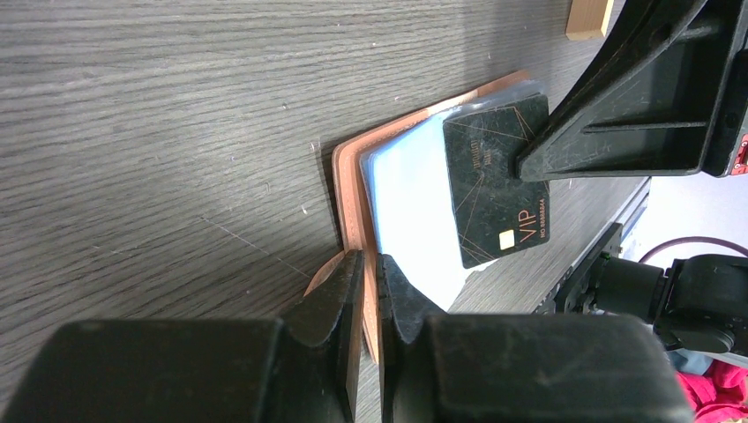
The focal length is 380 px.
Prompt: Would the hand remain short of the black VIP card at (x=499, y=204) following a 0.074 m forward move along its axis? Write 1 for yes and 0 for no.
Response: 0

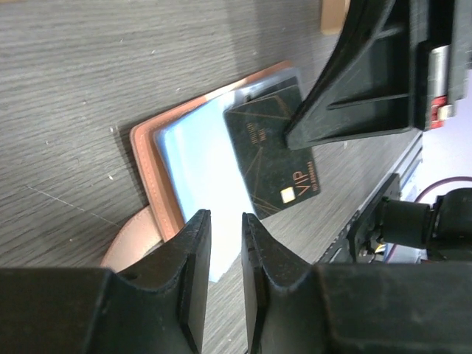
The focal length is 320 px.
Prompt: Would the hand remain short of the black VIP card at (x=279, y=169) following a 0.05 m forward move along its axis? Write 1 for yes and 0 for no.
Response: 1

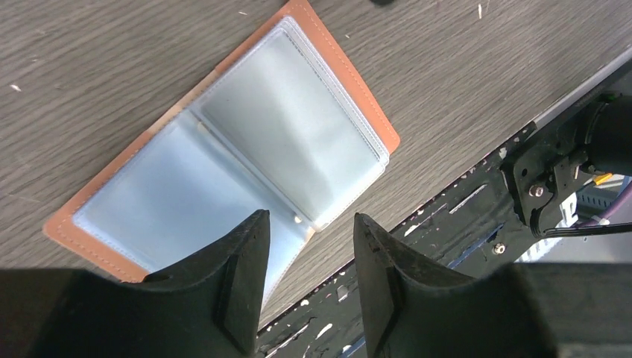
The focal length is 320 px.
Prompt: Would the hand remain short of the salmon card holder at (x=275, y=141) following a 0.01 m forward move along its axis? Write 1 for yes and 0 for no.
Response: 1

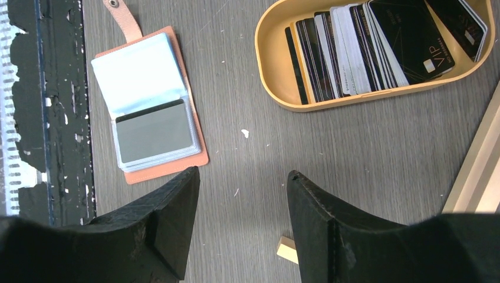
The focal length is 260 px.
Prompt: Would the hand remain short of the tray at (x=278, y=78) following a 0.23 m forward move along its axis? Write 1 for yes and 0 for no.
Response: 0

